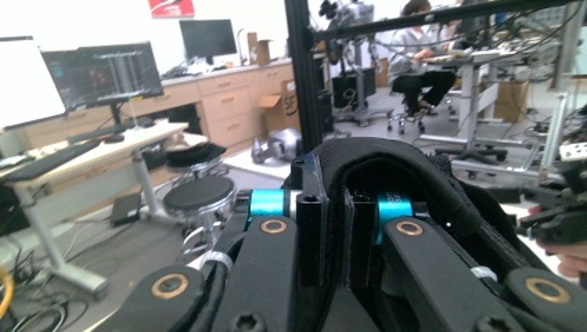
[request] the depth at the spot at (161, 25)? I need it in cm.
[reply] about 302.6 cm
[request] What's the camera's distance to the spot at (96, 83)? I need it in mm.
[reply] about 1620 mm
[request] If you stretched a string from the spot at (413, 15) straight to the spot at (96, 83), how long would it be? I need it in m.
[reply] about 1.605 m
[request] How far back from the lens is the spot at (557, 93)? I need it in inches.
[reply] about 79.3 in
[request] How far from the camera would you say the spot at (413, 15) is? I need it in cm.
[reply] about 110.9 cm
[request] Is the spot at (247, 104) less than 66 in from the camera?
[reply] nope
